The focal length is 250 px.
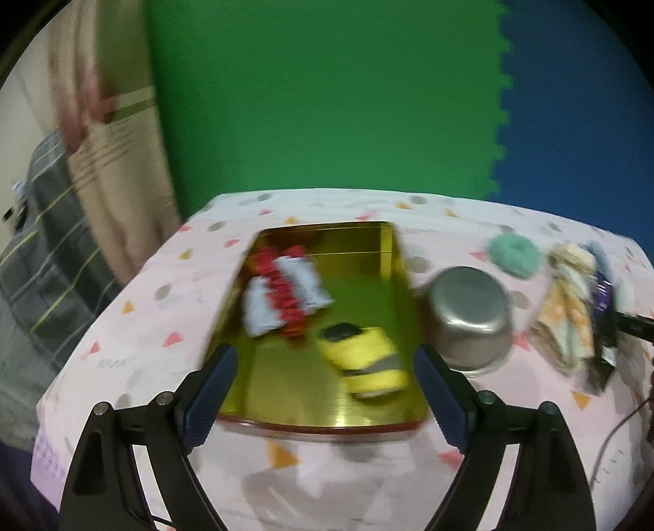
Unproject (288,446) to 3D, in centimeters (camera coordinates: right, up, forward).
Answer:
(-2.9, -13.4, 16.7)

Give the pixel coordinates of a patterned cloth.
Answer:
(568,311)

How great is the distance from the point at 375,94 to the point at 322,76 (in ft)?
0.337

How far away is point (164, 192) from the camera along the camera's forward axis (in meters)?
0.507

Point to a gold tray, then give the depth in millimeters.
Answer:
(368,241), 318 millimeters

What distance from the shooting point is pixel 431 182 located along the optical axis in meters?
0.436

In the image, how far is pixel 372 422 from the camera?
174mm

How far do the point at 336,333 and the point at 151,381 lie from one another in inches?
8.29

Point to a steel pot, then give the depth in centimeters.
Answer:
(470, 315), 19.3 centimeters

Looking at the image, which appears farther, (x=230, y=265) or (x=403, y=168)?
(x=403, y=168)

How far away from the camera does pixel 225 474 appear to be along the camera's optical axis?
146 mm

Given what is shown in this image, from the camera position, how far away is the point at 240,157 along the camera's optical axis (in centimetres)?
50.7

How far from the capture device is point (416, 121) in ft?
1.217

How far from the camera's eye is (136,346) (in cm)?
24.6

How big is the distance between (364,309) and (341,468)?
0.160 metres

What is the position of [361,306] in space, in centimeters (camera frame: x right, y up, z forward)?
(3.9, -3.1, 26.5)

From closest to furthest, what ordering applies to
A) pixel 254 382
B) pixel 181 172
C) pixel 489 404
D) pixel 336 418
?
pixel 489 404, pixel 336 418, pixel 254 382, pixel 181 172

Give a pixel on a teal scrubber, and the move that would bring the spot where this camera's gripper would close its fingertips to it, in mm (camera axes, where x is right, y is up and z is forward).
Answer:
(515,253), offset (252, 66, 133)

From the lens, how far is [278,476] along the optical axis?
14.7cm

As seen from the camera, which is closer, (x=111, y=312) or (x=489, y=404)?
(x=489, y=404)

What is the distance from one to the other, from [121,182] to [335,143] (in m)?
0.432
